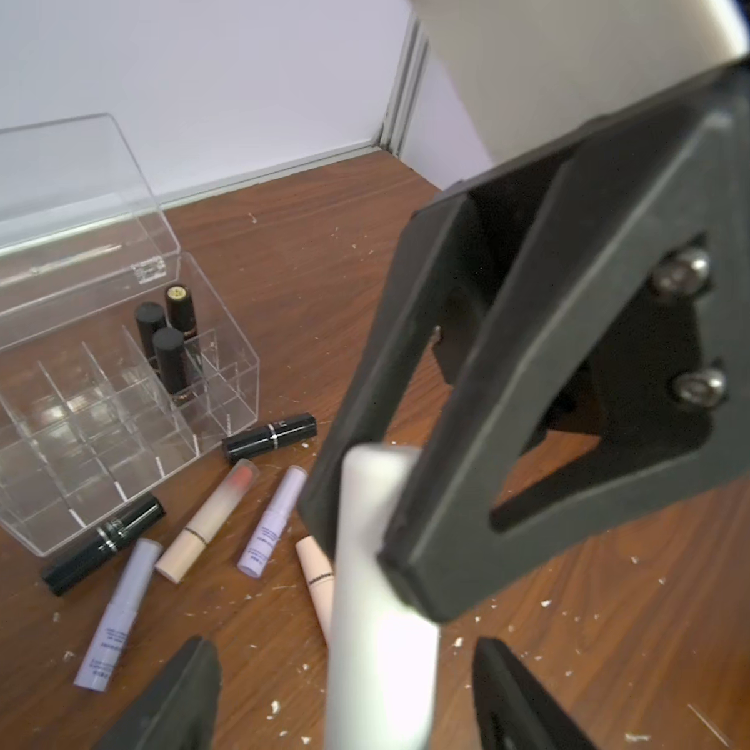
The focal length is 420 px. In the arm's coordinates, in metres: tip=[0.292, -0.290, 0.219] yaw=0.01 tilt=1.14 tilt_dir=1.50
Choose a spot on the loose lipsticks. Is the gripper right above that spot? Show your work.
Loose lipsticks: at (207, 520)
Going straight down, the gripper lands at: (285, 719)
Offset right in the picture ≈ -0.063 m
Offset up in the picture ≈ 0.105 m
Picture right, in the arm's axes = (cos(yaw), sin(yaw)) = (cos(0.01), sin(0.01)) = (1.000, 0.010)
Picture up, in the arm's axes = (-sin(yaw), cos(yaw)) = (-0.010, 1.000)
Move = offset right × picture right + offset up × picture up = -0.063 × (1.000, 0.010) + 0.105 × (-0.010, 1.000) = (-0.064, 0.104) m
Target = tip + move = (0.292, -0.290) + (-0.064, 0.104) = (0.228, -0.186) m
Length of the move = √((-0.064)² + 0.104²) = 0.122 m
Lined up (within 0.02 m)? 0.122 ≥ 0.02, so no
